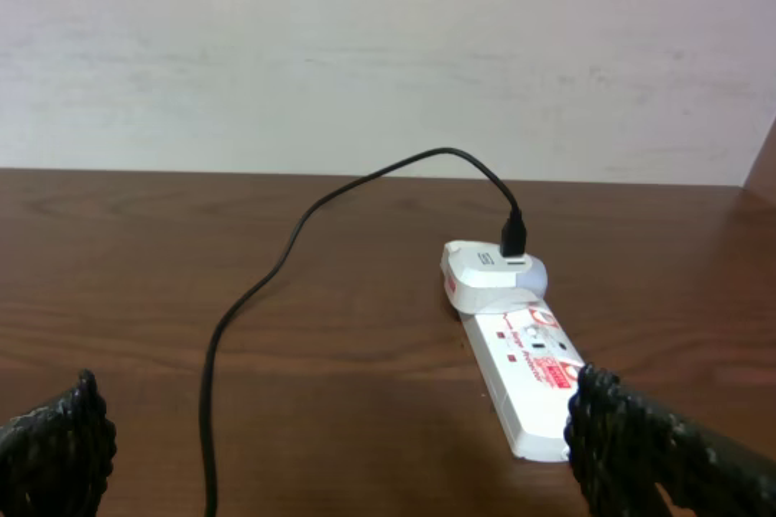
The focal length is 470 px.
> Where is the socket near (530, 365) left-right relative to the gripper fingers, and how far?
12.7 centimetres right or so.
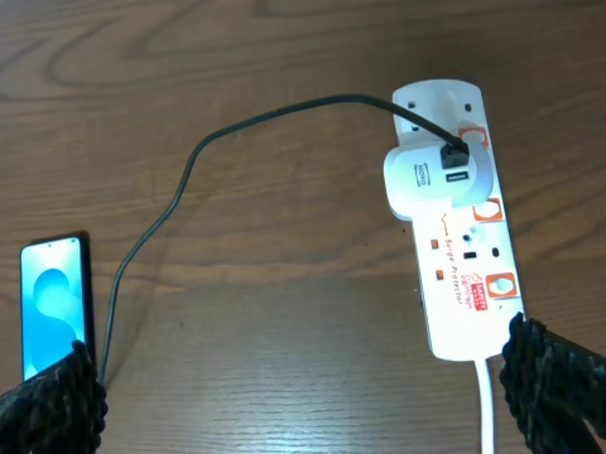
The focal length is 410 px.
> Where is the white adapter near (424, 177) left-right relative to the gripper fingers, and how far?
8.9 centimetres right or so.
